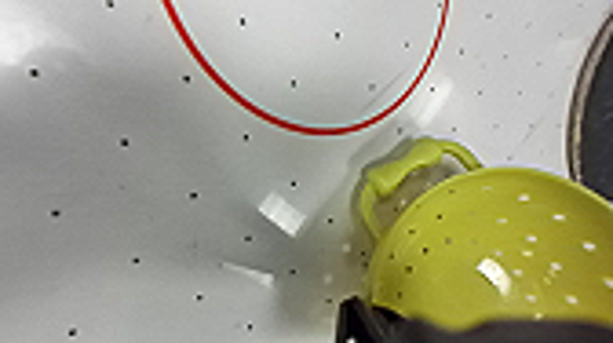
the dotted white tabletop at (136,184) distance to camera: 12.2 centimeters
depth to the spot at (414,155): 16.6 centimeters
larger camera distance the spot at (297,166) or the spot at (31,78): the spot at (297,166)
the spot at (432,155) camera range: 16.8 centimeters
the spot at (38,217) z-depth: 10.7 centimeters
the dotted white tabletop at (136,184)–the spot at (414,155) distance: 12.5 centimeters
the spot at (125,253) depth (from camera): 12.4 centimeters
